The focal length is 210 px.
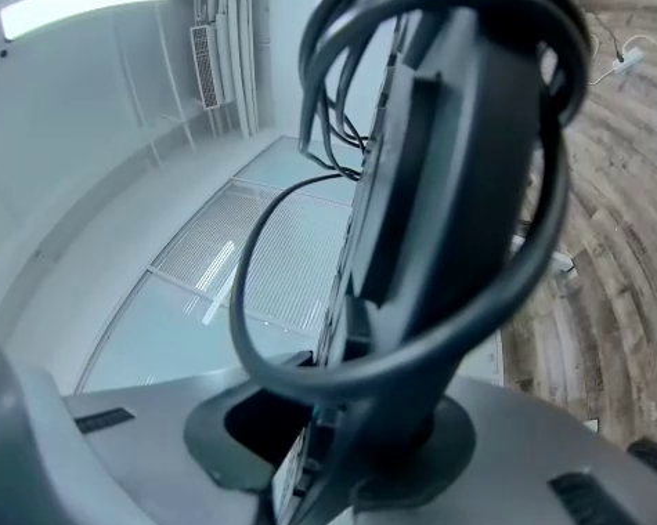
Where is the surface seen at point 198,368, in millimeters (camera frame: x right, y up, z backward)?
(-640, -526, -887)

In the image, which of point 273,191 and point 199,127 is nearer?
point 273,191

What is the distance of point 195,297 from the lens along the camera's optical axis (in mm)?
1089

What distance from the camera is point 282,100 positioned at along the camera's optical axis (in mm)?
2095

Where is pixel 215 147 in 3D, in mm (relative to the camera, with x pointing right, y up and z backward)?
(-1264, 1255, -1954)

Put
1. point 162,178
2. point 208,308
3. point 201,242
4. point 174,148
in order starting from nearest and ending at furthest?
1. point 208,308
2. point 201,242
3. point 162,178
4. point 174,148

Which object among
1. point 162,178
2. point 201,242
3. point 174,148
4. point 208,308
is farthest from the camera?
point 174,148

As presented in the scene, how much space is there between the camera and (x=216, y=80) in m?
1.542

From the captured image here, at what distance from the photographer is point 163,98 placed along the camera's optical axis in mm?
1450

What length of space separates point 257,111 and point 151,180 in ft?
4.841

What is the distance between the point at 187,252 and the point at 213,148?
54.64 inches

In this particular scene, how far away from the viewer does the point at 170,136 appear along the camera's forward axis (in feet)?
5.844

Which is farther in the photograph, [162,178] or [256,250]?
[162,178]

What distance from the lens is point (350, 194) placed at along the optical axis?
1709 millimetres

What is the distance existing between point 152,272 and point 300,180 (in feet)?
4.431

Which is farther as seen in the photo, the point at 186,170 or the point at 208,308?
the point at 186,170

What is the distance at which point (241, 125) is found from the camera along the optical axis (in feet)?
7.115

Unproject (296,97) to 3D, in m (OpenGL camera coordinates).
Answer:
(-0.390, 1.932, -2.025)

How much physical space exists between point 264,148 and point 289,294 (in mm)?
1704

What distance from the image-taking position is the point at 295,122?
2.262 meters

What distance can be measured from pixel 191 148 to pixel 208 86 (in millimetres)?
794

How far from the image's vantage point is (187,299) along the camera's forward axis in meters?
1.079

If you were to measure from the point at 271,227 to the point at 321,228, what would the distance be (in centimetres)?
35.5
